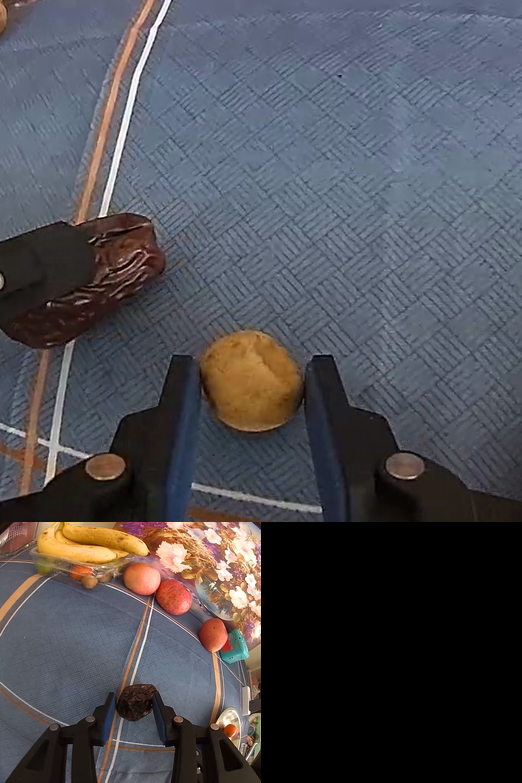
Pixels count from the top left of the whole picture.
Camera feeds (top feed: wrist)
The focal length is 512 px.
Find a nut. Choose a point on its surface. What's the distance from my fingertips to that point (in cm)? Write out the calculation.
Where the fingertips would meet: at (251, 380), depth ≈ 12.9 cm
Nut: at (251, 390), depth ≈ 11.9 cm
Forward = object depth - fingertip depth = 11.9 - 12.9 = -1.0 cm
Right of the fingertips ≈ 0.0 cm
Down from the fingertips ≈ 0.0 cm
Distance = √(forward² + right² + down²) = √((-1.0)² + 0.0² + 0.0²) = 1.0 cm
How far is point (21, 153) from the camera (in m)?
0.204
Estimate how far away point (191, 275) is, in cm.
16.0
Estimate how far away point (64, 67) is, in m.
0.219
